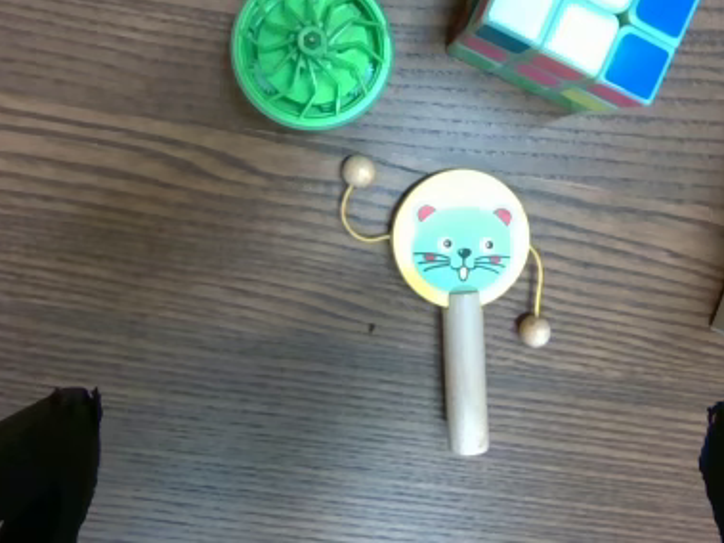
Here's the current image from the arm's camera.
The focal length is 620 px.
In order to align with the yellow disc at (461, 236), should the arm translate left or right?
right
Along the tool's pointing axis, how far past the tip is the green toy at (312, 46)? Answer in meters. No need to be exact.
0.13 m
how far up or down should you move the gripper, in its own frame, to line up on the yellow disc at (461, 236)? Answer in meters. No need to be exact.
0.04 m down
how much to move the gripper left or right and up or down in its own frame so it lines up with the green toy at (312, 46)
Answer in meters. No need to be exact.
0.03 m left, then 0.03 m up
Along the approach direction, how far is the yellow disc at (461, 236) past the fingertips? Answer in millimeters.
124 mm
